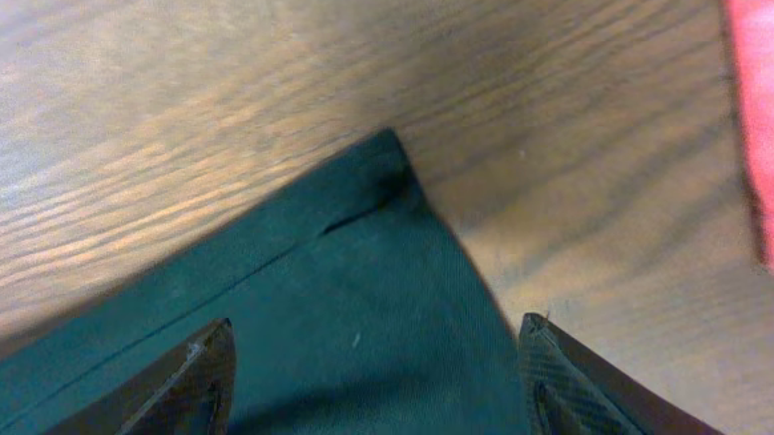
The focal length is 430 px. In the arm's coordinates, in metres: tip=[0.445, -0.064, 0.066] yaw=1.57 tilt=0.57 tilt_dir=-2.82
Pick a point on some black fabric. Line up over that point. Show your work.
Black fabric: pixel (375, 343)
Where the gripper would land: (413, 303)
Error right in the picture: about -0.016 m
Error up in the picture: about -0.017 m
Picture right, in the arm's axes = (cos(yaw), sin(yaw)) = (cos(1.57), sin(1.57)) = (0.001, 1.000)
Picture up, in the arm's axes = (-sin(yaw), cos(yaw)) = (-1.000, 0.001)
Move = error right * picture right + error up * picture up = -0.016 * (0.001, 1.000) + (-0.017) * (-1.000, 0.001) = (0.017, -0.016) m
Target = tip + move = (0.445, -0.064) + (0.017, -0.016) = (0.462, -0.080) m
Length of the move = sqrt(0.017^2 + (-0.016)^2) = 0.023 m
Lined up before the move (within 0.02 m)? 0.023 >= 0.02, so no
